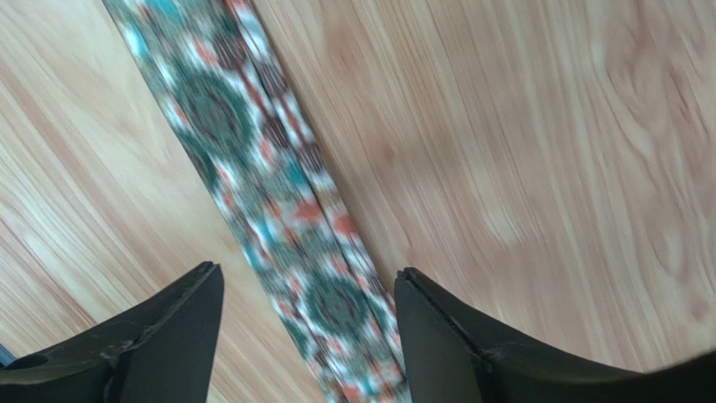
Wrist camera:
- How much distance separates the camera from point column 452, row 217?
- 9.1 inches
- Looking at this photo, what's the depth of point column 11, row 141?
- 8.1 inches
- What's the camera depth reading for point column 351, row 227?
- 9.1 inches
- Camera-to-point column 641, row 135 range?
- 8.4 inches
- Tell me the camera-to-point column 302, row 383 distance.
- 11.1 inches
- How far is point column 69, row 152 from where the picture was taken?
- 8.2 inches
